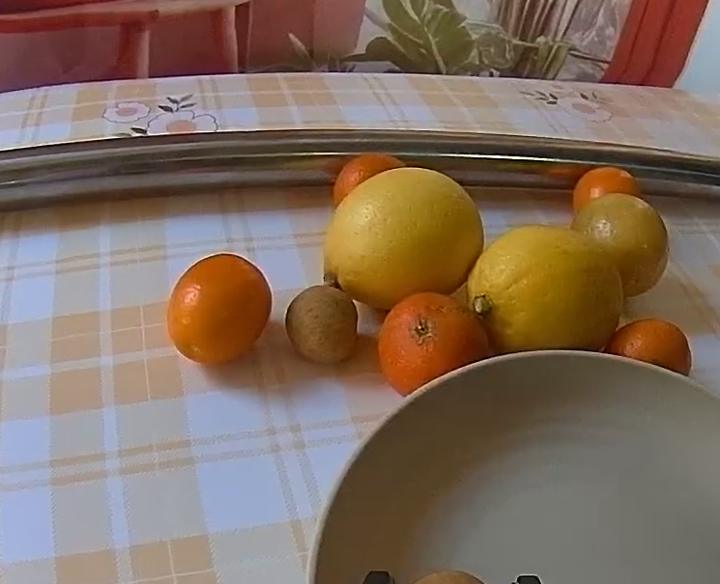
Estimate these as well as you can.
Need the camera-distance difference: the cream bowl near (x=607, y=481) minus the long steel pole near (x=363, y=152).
-4 inches.
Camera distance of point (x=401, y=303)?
10 inches.
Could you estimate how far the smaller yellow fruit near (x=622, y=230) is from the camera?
12 inches.
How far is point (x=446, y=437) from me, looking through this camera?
9 inches.
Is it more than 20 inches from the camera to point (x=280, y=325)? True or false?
False.
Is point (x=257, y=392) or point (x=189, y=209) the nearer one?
Point (x=257, y=392).
